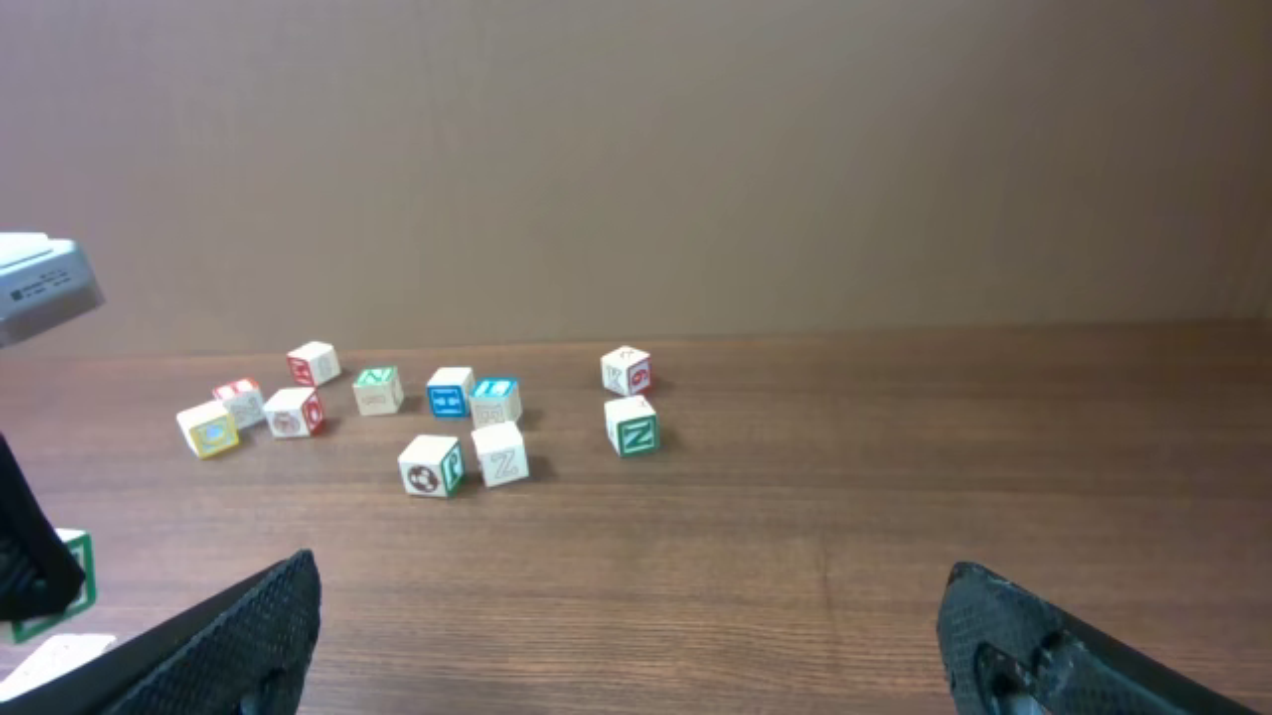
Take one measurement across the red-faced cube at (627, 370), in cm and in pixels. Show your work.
Physical size ≈ 3.9 cm
Edge pixels: (602, 373), (649, 368)
Size in the image = √((649 − 602)² + (373 − 368)²) = 47 px
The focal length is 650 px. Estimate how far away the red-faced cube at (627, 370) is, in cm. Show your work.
Depth = focal length × physical size ÷ size in the image = 650 × 3.9 ÷ 47 = 53.9 cm
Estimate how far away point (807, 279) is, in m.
0.604
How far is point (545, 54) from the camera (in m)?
0.535
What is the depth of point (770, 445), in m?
0.453
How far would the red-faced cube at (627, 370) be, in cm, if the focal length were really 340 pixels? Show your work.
Depth = focal length × physical size ÷ size in the image = 340 × 3.9 ÷ 47 = 28.2 cm
